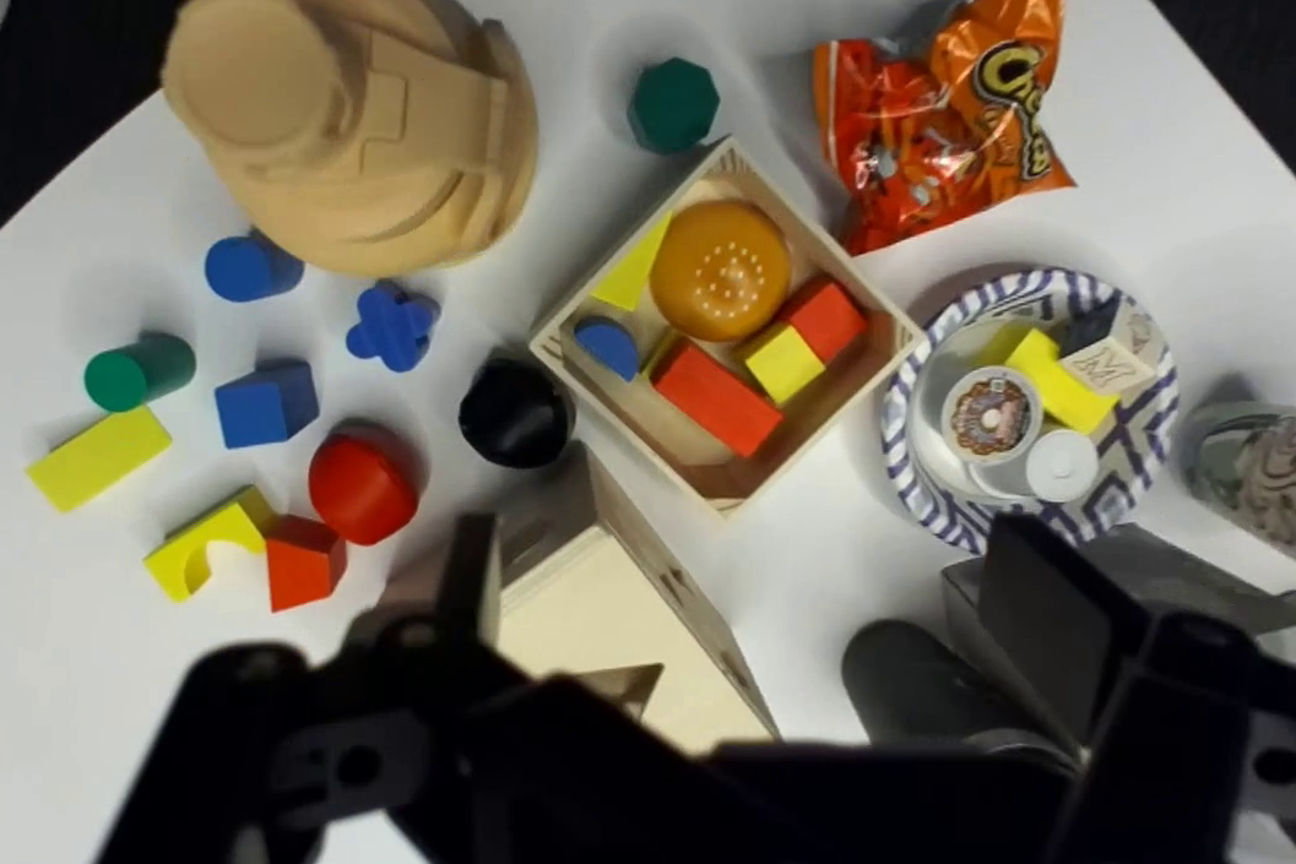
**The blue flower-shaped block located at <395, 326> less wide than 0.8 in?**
No.

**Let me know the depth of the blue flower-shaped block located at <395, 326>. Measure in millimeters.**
433 mm.

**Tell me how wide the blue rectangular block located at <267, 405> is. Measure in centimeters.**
3.7 cm.

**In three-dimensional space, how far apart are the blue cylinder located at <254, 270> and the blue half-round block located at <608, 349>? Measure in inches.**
6.6 in.

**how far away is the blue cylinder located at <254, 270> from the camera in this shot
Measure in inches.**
15.9 in.

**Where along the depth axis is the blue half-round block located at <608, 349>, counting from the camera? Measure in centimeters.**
44.2 cm.

